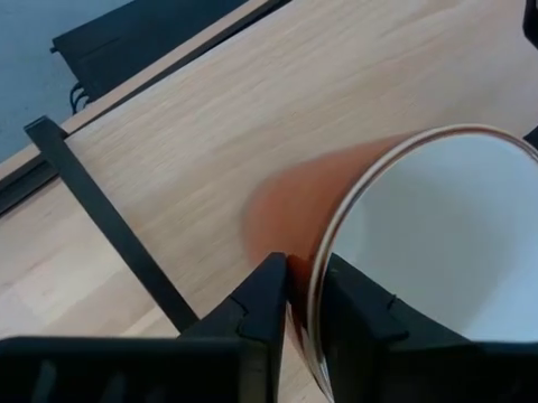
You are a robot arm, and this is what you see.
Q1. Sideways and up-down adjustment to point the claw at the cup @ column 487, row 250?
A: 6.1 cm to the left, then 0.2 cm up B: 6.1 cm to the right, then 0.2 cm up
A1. B

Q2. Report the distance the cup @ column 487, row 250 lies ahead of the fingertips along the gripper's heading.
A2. 0.9 cm

